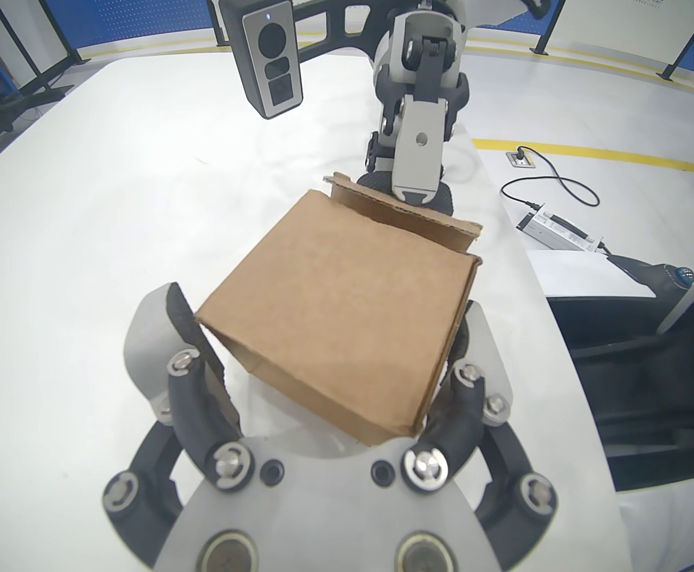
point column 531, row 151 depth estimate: 1.309 metres
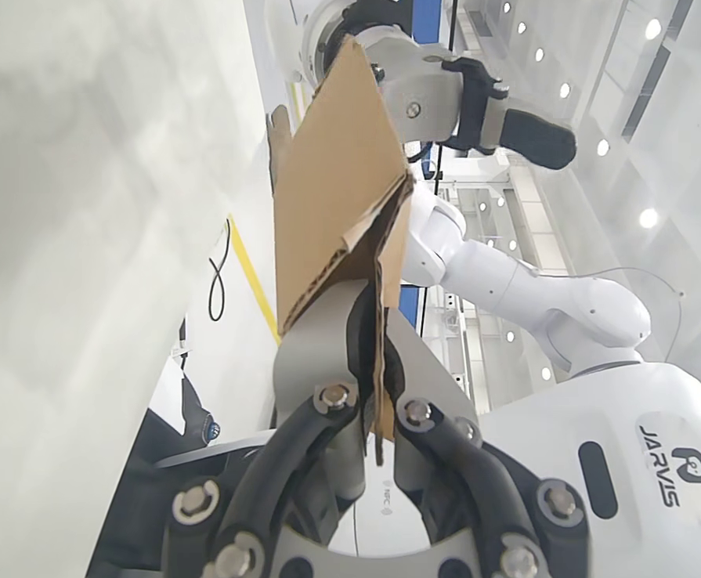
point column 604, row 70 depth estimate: 4.863 metres
